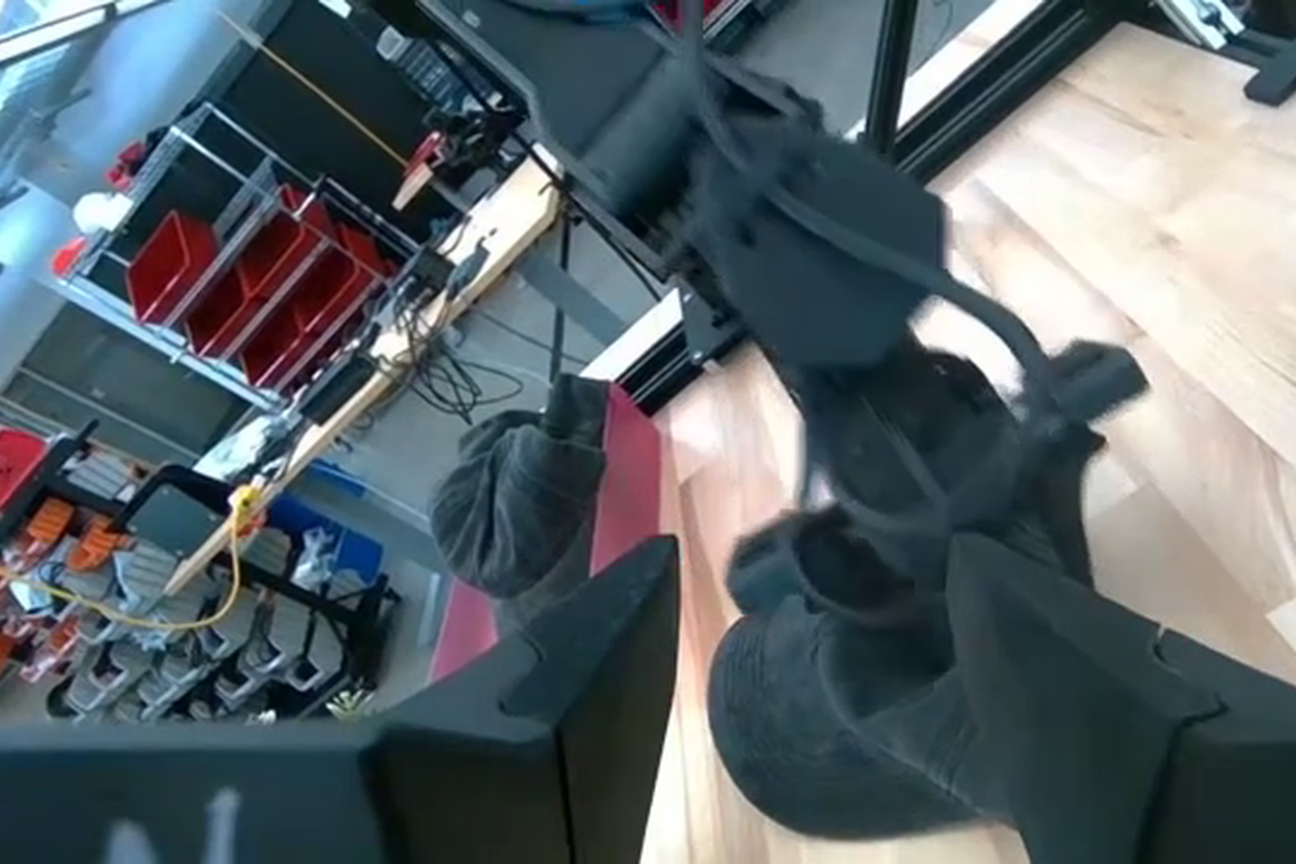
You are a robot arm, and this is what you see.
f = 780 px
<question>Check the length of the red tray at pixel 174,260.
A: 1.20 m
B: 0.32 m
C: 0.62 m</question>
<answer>C</answer>
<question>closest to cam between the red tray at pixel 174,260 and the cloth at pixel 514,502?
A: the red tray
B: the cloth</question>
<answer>B</answer>
